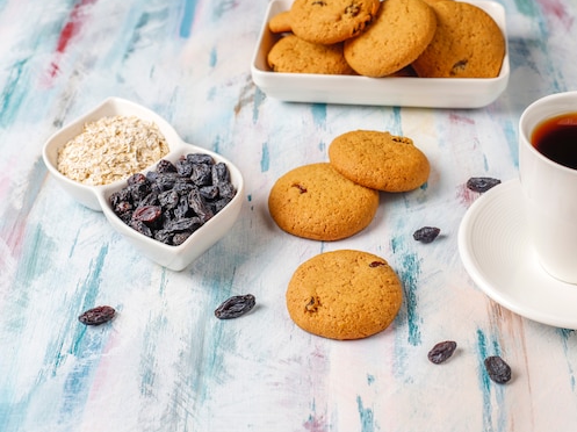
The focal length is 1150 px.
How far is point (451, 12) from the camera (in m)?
0.806
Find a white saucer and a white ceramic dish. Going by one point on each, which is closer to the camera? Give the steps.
White saucer: pixel (565, 301), depth ≈ 63.8 cm
White ceramic dish: pixel (376, 86), depth ≈ 79.8 cm
Compare the depths: 63.8 < 79.8
Closer to the camera: white saucer
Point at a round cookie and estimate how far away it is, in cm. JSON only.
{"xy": [344, 295], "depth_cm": 65.1}
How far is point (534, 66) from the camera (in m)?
0.874
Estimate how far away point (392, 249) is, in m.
0.709
